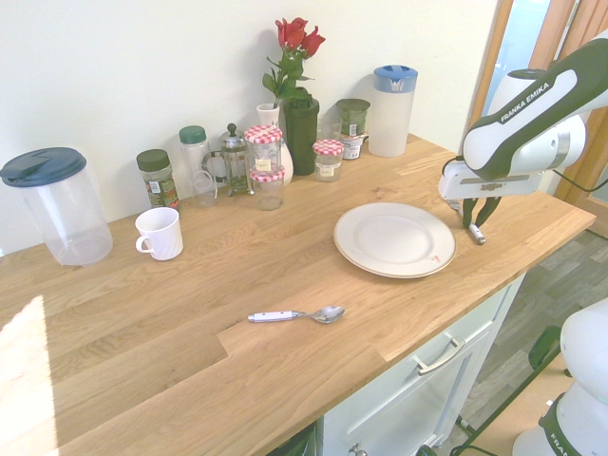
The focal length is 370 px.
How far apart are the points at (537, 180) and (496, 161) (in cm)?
26.1
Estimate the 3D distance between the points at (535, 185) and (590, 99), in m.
0.362
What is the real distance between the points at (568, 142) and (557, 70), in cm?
15.7
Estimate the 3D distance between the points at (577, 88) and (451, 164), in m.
0.305
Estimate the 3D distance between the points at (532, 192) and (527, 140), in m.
0.311
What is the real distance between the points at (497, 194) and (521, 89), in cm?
23.0
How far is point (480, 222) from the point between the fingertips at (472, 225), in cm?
1.7
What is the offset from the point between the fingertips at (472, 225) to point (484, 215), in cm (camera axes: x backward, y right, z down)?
3.0, 1.1, -2.3
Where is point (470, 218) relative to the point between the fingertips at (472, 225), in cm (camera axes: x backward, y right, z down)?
3.1, -1.8, -1.6
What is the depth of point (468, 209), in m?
0.793
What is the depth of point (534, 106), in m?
0.471
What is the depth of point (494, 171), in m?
0.558
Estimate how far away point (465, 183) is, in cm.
73.7
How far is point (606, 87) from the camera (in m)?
0.401
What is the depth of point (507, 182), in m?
0.739
